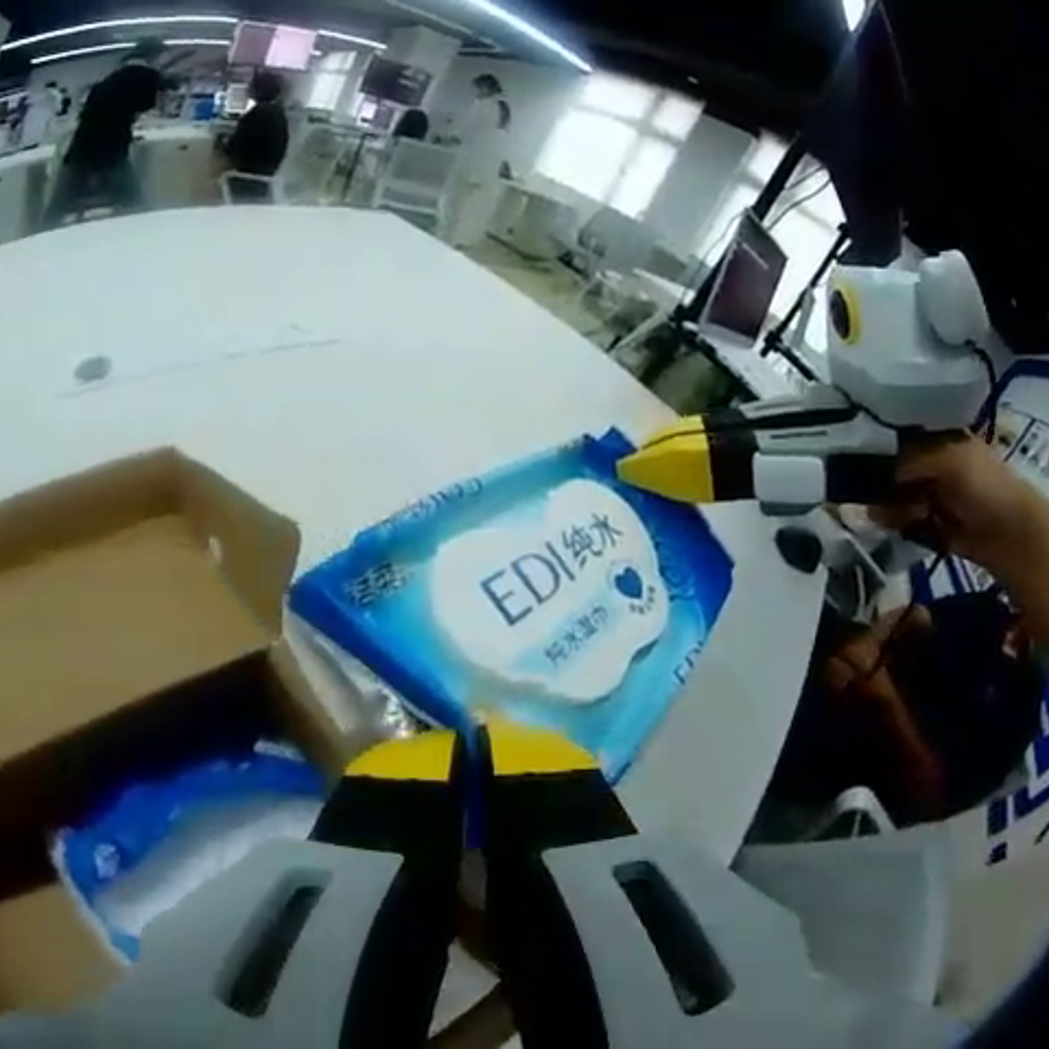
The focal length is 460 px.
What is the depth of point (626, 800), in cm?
22.7
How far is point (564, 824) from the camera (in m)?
0.06
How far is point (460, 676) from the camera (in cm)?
12.5
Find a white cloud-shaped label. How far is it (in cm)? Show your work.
Position in the image: (547, 599)
Edge pixels: (514, 520), (602, 699)
Size in the image = √((602 - 514)² + (699 - 520)²) = 199 px
Real size ≈ 7.0 cm
Depth = focal length × real size / size in the image = 460 × 7.0 / 199 = 16.2 cm
